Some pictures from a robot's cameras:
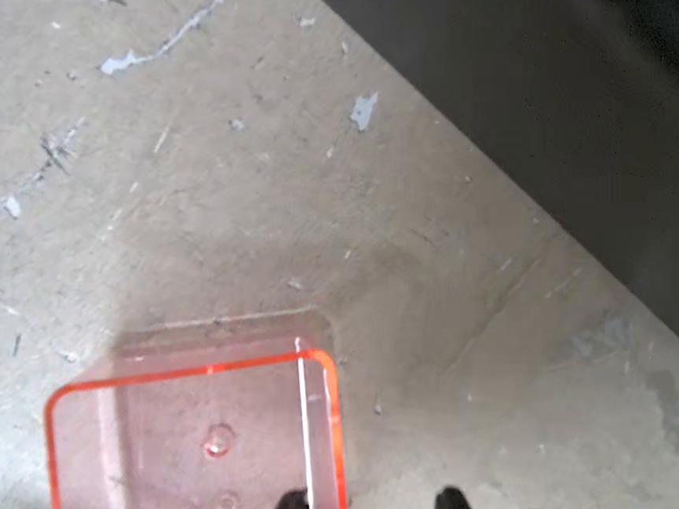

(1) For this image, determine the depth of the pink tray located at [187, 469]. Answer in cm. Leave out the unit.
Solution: 13.0
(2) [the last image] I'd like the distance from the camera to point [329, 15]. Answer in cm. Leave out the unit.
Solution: 12.1
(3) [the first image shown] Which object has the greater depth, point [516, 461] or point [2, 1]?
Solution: point [516, 461]
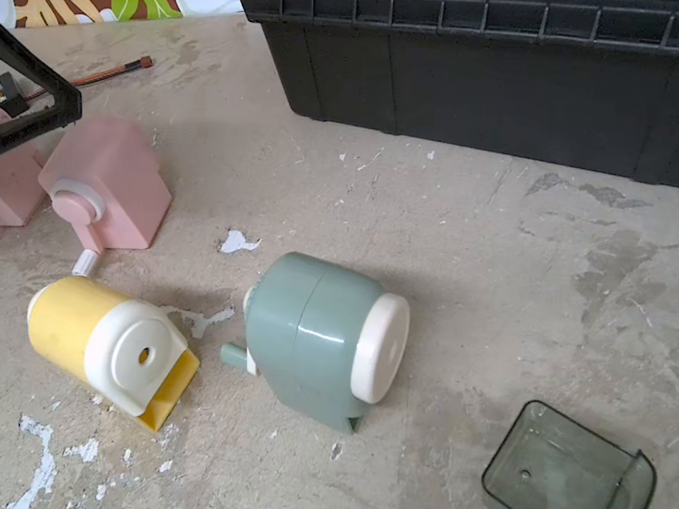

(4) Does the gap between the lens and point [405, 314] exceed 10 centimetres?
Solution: yes
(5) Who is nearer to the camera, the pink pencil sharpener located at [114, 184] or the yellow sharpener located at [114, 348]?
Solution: yellow sharpener
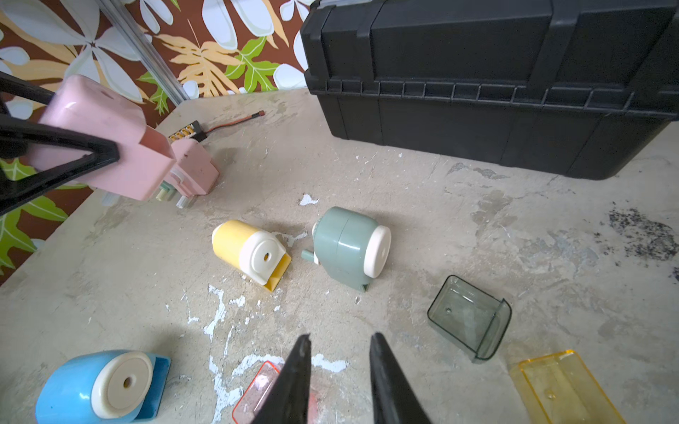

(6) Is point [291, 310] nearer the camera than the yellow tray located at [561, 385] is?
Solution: no
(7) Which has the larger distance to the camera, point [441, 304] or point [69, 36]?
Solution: point [69, 36]
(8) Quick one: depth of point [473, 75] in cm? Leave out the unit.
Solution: 25.8
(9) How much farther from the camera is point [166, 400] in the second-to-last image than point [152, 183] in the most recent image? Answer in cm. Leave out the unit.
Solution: 6.7
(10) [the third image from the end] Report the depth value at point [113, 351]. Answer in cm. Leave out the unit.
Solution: 12.4
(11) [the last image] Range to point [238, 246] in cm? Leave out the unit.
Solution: 24.8
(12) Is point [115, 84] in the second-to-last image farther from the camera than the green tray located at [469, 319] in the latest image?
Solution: yes
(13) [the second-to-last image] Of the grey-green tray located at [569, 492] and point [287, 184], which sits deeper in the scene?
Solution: point [287, 184]
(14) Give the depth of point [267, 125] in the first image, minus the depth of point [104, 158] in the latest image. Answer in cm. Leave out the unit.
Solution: -6.1
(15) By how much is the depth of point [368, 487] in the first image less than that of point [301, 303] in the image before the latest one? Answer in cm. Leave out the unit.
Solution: 7.6
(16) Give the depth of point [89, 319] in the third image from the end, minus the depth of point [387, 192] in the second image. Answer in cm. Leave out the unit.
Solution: -24.6
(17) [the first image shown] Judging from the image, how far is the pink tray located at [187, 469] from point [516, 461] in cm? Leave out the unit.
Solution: 8.5
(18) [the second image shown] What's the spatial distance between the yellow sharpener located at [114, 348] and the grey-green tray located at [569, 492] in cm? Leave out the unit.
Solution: 22.7
